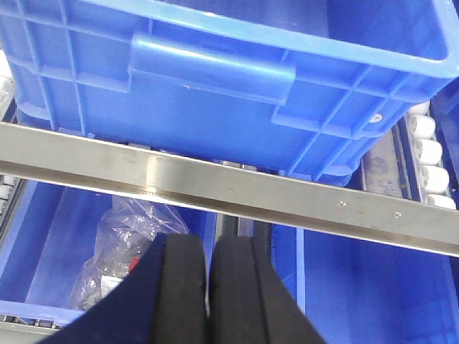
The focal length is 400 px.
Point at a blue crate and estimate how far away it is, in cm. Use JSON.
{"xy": [278, 84], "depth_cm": 25.5}
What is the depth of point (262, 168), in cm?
37.3
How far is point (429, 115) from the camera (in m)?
0.465
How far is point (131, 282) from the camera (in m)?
0.092
